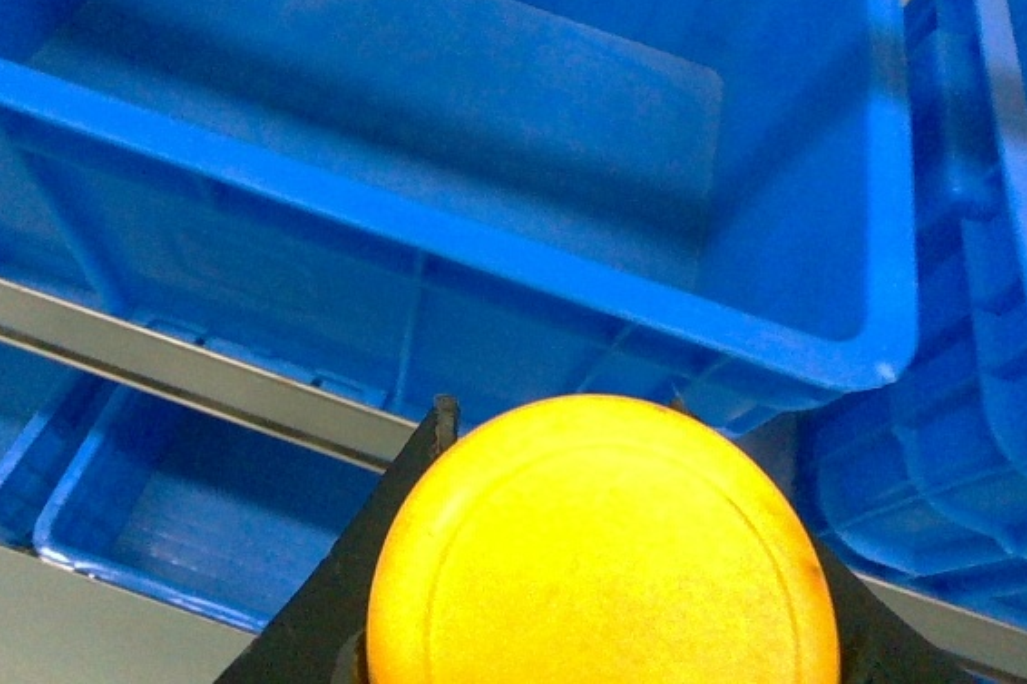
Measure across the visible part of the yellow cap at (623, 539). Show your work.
Real size ≈ 3.9 cm
Opposite edges: (387, 539), (808, 539)
Apparent size = 808 - 387 = 421 px
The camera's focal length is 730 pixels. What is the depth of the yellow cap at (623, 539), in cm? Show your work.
Distance from the camera = focal length × real size / apparent size = 730 × 3.9 / 421 = 6.8 cm
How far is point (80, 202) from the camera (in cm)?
25.1
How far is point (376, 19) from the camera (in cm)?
47.7
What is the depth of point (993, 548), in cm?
27.5
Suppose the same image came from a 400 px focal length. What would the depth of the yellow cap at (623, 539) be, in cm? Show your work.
Distance from the camera = focal length × real size / apparent size = 400 × 3.9 / 421 = 3.7 cm
